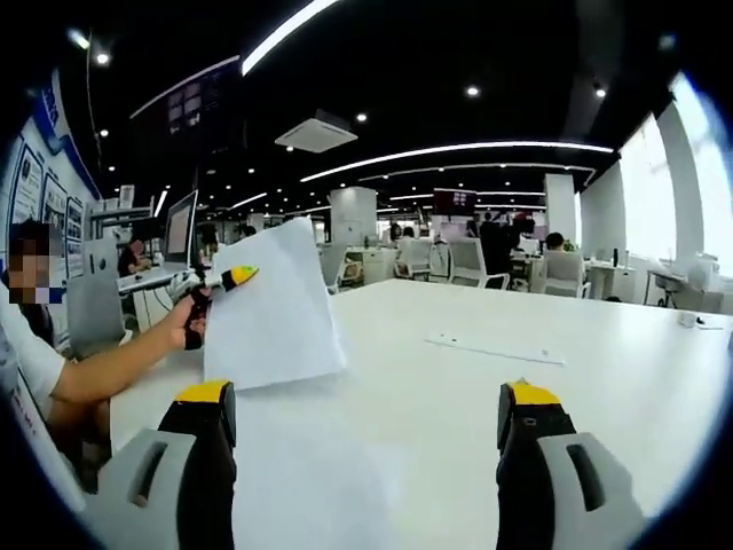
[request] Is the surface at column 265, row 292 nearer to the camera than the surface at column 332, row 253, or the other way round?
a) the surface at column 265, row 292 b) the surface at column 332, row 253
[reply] a) the surface at column 265, row 292
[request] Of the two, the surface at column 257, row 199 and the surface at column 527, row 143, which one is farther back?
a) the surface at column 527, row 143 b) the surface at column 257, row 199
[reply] b) the surface at column 257, row 199
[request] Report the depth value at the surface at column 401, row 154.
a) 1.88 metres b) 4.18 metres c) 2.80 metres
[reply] b) 4.18 metres
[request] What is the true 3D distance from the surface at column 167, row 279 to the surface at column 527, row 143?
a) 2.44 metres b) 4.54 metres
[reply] b) 4.54 metres
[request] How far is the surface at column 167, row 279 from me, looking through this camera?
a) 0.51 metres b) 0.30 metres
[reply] a) 0.51 metres
